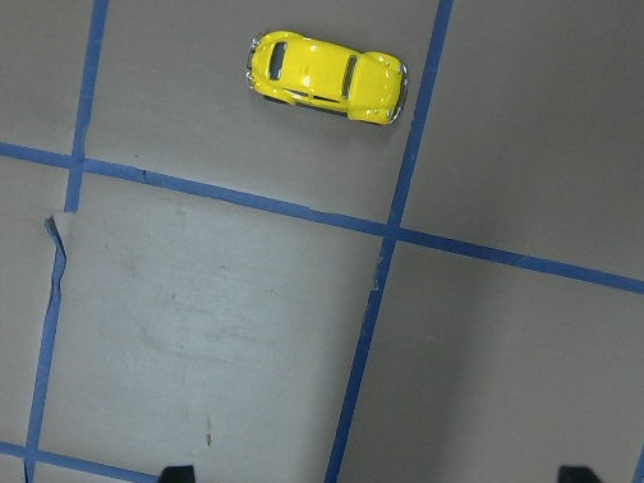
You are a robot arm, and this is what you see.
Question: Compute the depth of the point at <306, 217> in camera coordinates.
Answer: Approx. 44.9 centimetres.

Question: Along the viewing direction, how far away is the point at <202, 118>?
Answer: Approx. 44.2 centimetres.

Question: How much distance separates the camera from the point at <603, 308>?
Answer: Approx. 45.3 centimetres.

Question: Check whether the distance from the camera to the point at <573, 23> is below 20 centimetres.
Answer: No.

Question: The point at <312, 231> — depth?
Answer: Approx. 45.0 centimetres.

